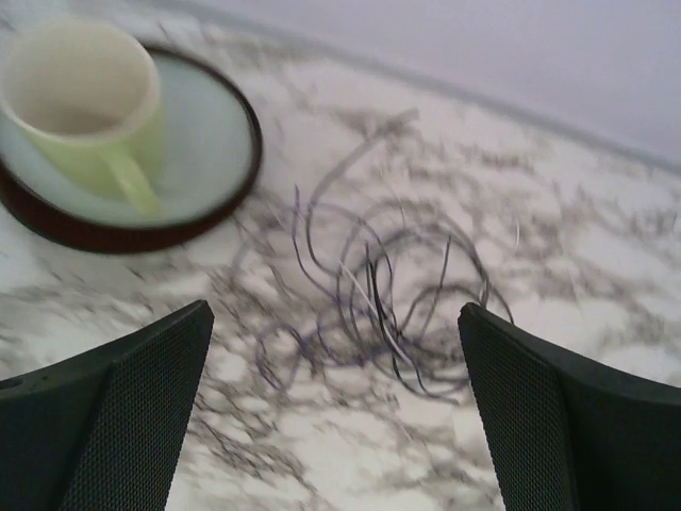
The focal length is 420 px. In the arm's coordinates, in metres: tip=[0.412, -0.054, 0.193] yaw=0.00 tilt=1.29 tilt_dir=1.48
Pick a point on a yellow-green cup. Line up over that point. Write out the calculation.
Yellow-green cup: at (81, 85)
Going straight down, the gripper lands at: (262, 372)
Offset right in the image ≈ -0.132 m
Offset up in the image ≈ 0.154 m
Image right, in the arm's axes = (cos(yaw), sin(yaw)) = (cos(0.00), sin(0.00)) = (1.000, 0.000)
Image up, in the arm's axes = (-sin(yaw), cos(yaw)) = (0.000, 1.000)
Move = offset right × image right + offset up × image up = -0.132 × (1.000, 0.000) + 0.154 × (0.000, 1.000) = (-0.132, 0.154) m
Goal = tip + move = (0.412, -0.054) + (-0.132, 0.154) = (0.280, 0.100) m
Distance to move = √((-0.132)² + 0.154²) = 0.203 m
Lined up to begin with (within 0.02 m)? 0.203 ≥ 0.02, so no
